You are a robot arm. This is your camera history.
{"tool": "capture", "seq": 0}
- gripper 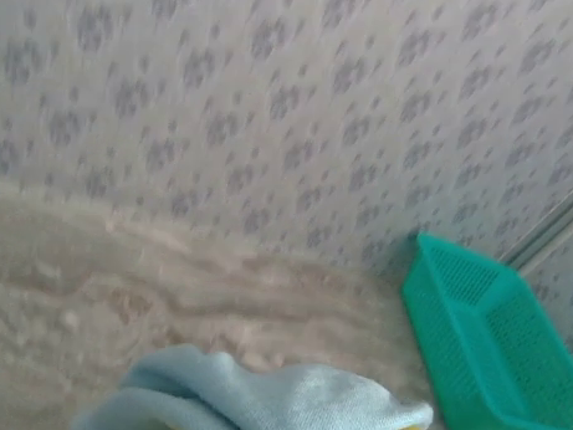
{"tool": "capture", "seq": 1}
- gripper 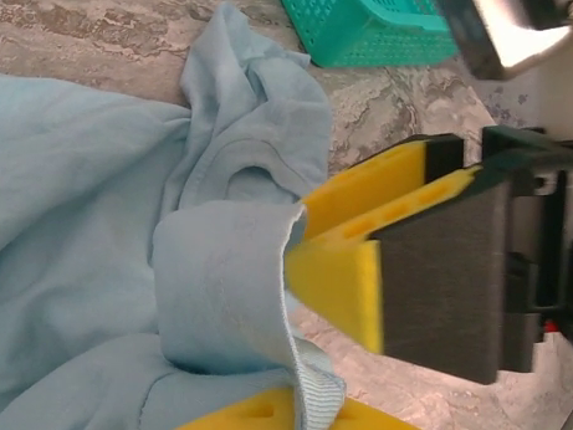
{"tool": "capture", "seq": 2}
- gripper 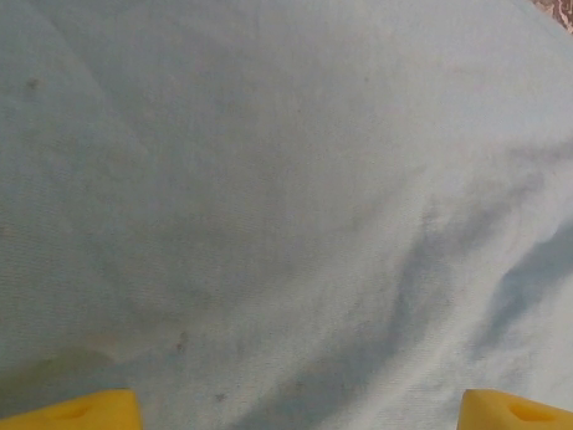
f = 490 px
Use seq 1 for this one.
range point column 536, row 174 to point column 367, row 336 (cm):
6
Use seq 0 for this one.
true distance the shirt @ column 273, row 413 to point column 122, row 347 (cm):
49
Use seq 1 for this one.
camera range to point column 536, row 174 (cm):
12
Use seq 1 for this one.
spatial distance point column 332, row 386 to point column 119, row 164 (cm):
25
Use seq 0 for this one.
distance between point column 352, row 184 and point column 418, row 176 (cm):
11
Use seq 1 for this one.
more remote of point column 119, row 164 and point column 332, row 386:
point column 119, row 164
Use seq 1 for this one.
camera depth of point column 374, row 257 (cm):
13
